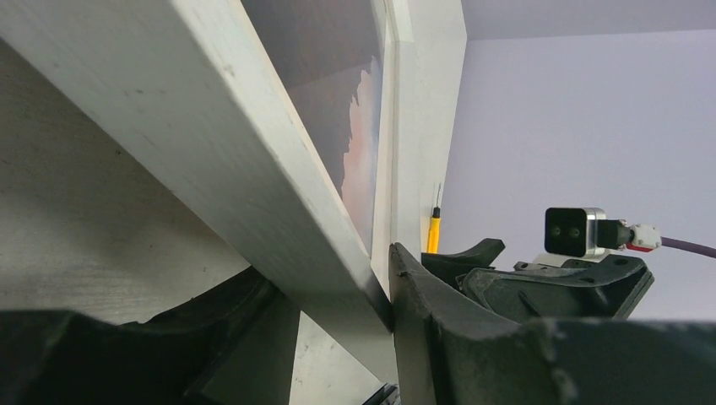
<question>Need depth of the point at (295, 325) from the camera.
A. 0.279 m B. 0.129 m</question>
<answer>B. 0.129 m</answer>
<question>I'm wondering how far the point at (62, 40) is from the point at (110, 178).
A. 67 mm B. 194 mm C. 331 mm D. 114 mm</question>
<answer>D. 114 mm</answer>
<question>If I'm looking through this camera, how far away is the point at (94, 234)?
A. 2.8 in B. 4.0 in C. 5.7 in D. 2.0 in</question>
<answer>C. 5.7 in</answer>
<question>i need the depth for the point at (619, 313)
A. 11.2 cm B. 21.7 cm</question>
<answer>B. 21.7 cm</answer>
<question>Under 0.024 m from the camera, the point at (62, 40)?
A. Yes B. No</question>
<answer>B. No</answer>
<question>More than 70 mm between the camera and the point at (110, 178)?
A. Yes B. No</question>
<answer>A. Yes</answer>
